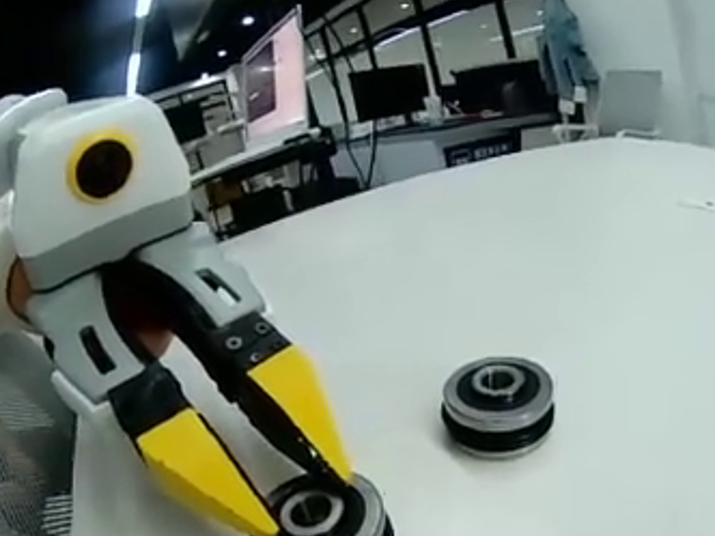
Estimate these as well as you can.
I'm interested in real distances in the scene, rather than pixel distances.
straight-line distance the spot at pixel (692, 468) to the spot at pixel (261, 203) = 153 in
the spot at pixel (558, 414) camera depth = 6 in
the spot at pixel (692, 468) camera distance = 5 in
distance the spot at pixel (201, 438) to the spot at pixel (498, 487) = 4 in
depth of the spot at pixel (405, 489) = 6 in
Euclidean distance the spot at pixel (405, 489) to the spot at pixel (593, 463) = 3 in
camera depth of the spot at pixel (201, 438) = 5 in
